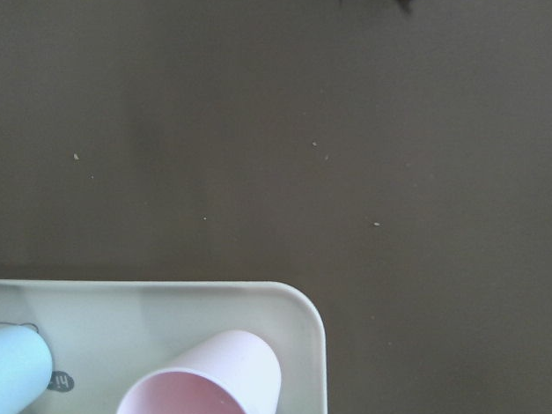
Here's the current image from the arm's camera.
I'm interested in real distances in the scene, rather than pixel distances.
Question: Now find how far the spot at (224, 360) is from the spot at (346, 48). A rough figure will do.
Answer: roughly 8 in

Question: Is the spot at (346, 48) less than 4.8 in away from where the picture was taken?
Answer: No.

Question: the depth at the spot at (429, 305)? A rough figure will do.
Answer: The camera is 10 in from the spot at (429, 305).

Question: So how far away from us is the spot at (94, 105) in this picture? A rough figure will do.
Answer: About 11 in from the camera.

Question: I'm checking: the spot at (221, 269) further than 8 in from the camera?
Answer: Yes.

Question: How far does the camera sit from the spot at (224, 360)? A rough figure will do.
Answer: I'd say 9 in.

